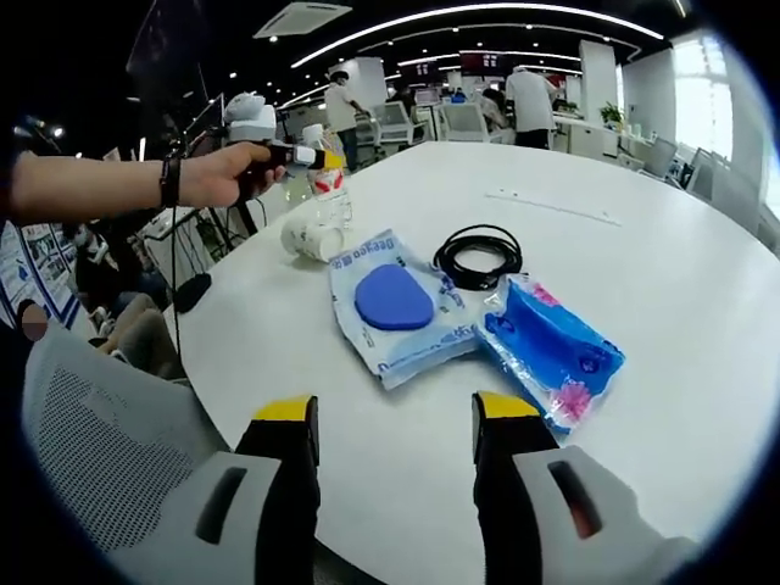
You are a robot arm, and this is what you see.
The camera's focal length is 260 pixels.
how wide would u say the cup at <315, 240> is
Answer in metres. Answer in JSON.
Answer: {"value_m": 0.050}
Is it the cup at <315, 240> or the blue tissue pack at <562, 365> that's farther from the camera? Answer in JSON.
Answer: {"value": "cup"}
